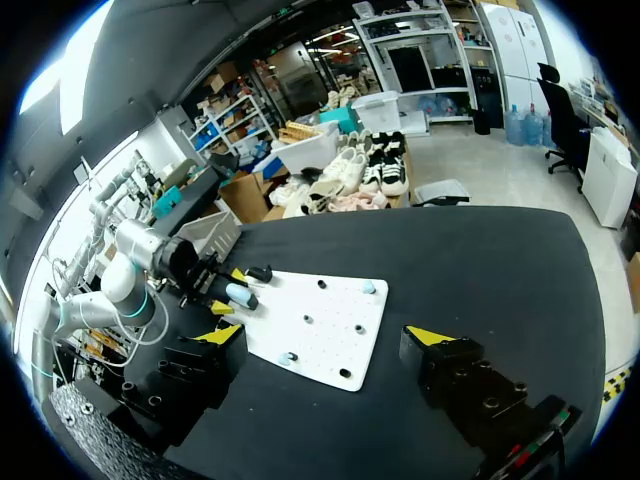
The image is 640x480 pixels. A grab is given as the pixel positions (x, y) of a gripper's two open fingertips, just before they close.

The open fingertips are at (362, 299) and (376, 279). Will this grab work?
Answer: Yes

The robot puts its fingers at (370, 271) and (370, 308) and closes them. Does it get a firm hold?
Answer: Yes

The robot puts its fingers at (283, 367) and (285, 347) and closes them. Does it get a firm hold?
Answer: No

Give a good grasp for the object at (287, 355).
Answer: [[290, 367], [292, 346]]

